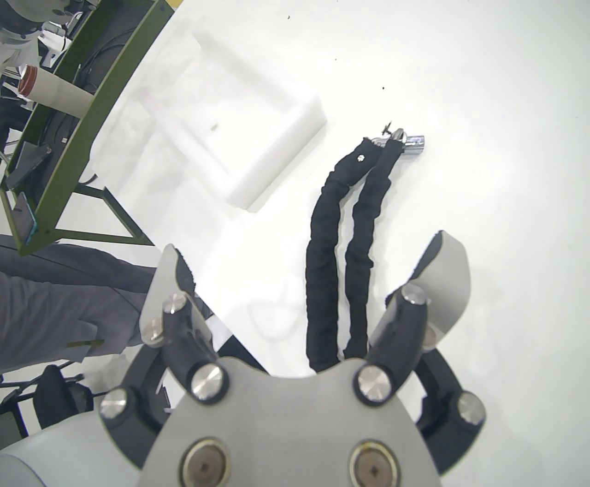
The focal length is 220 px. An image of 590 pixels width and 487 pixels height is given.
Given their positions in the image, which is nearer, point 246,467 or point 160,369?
point 246,467

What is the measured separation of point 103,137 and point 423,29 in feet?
1.884

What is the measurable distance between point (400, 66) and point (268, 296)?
324 mm

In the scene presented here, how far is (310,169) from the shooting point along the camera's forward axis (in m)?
0.277

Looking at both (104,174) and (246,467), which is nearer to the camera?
(246,467)

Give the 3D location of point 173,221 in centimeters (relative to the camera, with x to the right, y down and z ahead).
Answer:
(-18.8, -2.0, 33.9)

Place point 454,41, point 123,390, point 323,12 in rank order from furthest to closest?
1. point 323,12
2. point 454,41
3. point 123,390

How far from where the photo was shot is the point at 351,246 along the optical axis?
234 millimetres

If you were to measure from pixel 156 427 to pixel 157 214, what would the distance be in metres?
0.353

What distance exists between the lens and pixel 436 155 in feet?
0.764

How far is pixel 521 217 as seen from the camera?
0.202m

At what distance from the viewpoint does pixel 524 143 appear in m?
0.207

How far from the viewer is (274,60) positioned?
312mm

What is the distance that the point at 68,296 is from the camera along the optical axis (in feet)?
1.895

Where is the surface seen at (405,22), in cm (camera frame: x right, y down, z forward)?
(13.9, -26.7, 25.8)

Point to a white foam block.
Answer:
[257, 137]

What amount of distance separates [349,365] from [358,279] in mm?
177

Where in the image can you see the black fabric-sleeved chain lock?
[324,229]

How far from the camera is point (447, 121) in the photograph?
0.763ft
